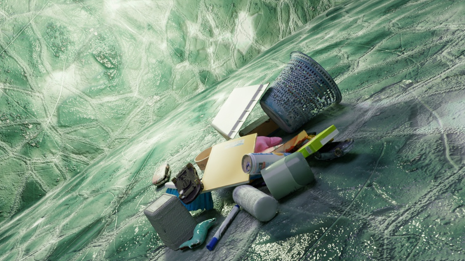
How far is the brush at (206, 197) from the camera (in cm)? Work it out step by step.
Opposite edges: (166, 193), (262, 178)
Real span across the view ≈ 26.4 cm
Span in pixels = √((262 - 166)² + (193 - 178)²) = 97 px
Focal length ≈ 380 px
Depth = focal length × real span / span in pixels = 380 × 26.4 / 97 = 103.4 cm
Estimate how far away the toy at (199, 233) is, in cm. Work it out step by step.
Opposite edges: (178, 248), (215, 218)
Real span across the view ≈ 11.6 cm
Span in pixels = √((215 - 178)² + (248 - 218)²) = 48 px
Depth = focal length × real span / span in pixels = 380 × 11.6 / 48 = 91.8 cm
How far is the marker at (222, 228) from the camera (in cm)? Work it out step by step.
Opposite edges: (239, 205), (208, 249)
Real span across the view ≈ 12.9 cm
Span in pixels = √((239 - 208)² + (249 - 205)²) = 54 px
Depth = focal length × real span / span in pixels = 380 × 12.9 / 54 = 90.8 cm
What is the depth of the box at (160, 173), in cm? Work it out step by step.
Opposite edges: (168, 163), (154, 185)
Real span across the view ≈ 10.2 cm
Span in pixels = √((168 - 154)² + (185 - 163)²) = 26 px
Depth = focal length × real span / span in pixels = 380 × 10.2 / 26 = 149.1 cm
